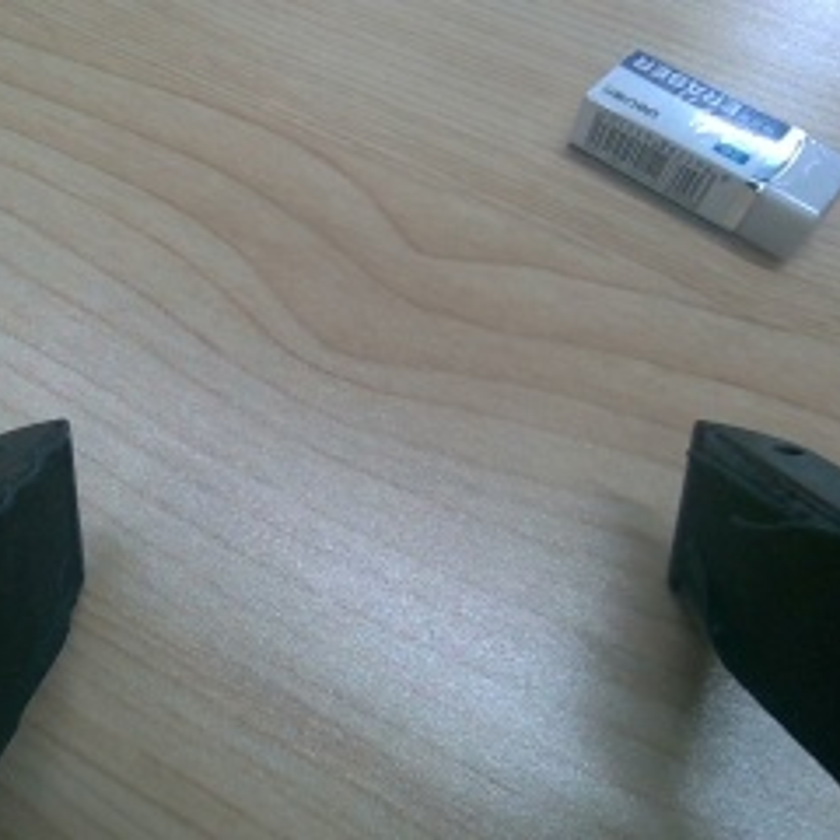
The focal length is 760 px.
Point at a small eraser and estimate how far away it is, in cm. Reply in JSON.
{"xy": [715, 155], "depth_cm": 12.5}
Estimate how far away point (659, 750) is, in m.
0.092
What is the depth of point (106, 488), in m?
0.109
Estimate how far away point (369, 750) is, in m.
0.093
